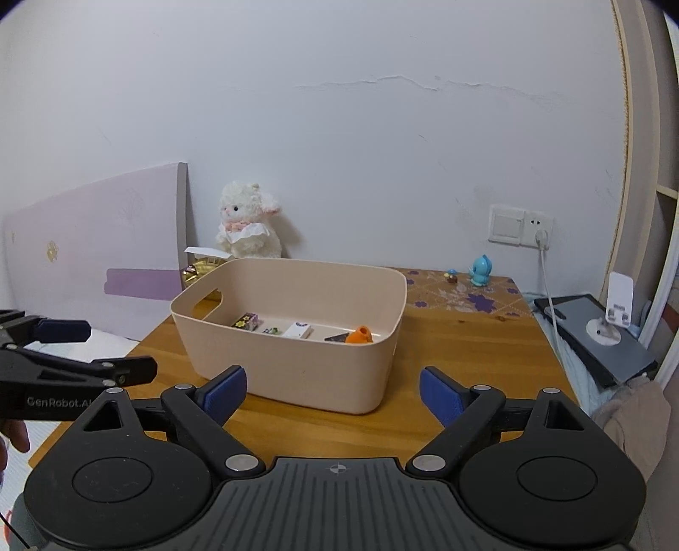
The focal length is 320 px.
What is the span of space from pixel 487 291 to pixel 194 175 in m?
0.777

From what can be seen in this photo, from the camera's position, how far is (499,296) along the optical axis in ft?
2.002

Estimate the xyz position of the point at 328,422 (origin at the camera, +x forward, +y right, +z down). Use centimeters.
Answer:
(34.9, -1.2, 14.5)

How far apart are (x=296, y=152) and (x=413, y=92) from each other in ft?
0.982

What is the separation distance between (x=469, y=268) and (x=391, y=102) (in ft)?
1.401

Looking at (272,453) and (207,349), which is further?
(207,349)

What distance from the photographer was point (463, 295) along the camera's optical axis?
61.8 centimetres

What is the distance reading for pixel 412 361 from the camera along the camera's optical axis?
1.458ft

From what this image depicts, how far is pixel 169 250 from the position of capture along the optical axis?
2.457 feet

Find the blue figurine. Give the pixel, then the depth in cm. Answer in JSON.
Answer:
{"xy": [480, 271], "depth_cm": 64.0}

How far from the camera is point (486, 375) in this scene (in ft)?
1.333

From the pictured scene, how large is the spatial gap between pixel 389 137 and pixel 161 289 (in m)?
0.709

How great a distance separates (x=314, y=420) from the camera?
35.3cm

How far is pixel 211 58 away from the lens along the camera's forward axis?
57.9 centimetres

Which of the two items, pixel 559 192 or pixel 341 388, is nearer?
pixel 341 388

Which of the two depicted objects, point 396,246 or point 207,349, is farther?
point 396,246

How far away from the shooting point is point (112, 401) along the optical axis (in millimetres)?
72

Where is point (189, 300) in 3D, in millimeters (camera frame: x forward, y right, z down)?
(407, -208, 4)

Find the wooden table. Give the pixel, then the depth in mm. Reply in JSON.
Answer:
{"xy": [466, 360], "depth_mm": 440}

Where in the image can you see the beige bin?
(296, 338)

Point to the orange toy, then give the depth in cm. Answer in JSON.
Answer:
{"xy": [358, 335], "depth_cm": 42.0}
